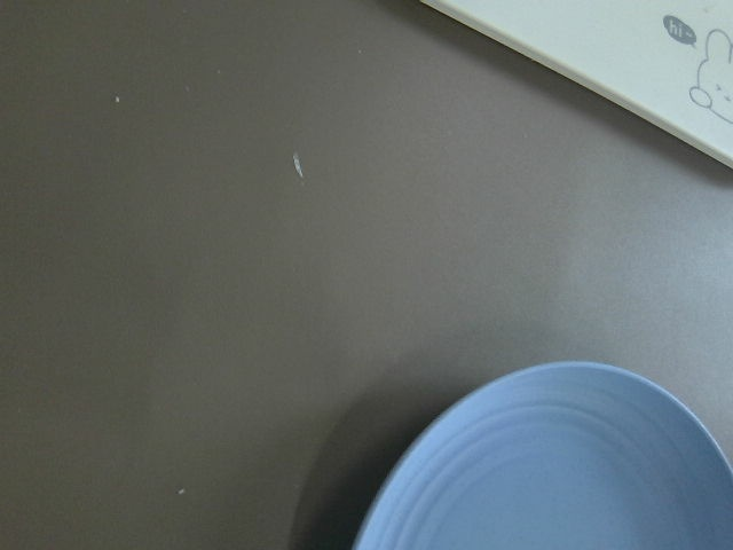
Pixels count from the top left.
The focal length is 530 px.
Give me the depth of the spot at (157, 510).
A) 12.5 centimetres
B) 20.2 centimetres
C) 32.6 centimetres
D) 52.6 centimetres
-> B)
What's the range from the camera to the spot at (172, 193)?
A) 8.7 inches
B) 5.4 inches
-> A)
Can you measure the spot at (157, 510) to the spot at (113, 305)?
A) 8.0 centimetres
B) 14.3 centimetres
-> A)
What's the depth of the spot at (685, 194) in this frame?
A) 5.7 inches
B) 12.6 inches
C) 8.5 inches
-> B)
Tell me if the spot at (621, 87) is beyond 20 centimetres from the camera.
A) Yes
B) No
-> A)
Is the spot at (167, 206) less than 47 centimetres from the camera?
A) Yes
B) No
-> A)
